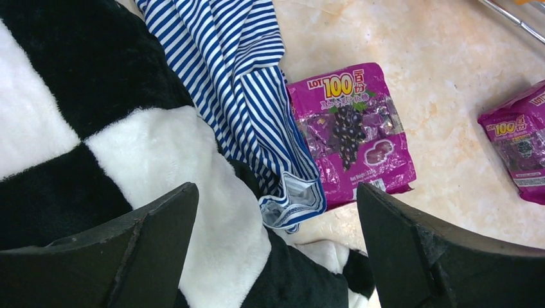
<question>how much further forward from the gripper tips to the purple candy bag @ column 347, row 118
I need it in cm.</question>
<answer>16.7</answer>
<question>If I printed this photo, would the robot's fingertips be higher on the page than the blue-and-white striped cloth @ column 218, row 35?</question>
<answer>no</answer>
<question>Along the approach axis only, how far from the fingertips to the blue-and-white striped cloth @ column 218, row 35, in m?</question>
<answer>0.256</answer>
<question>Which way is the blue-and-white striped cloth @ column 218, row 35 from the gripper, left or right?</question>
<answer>left</answer>
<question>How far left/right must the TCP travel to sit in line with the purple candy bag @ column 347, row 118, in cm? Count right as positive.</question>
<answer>8.4</answer>
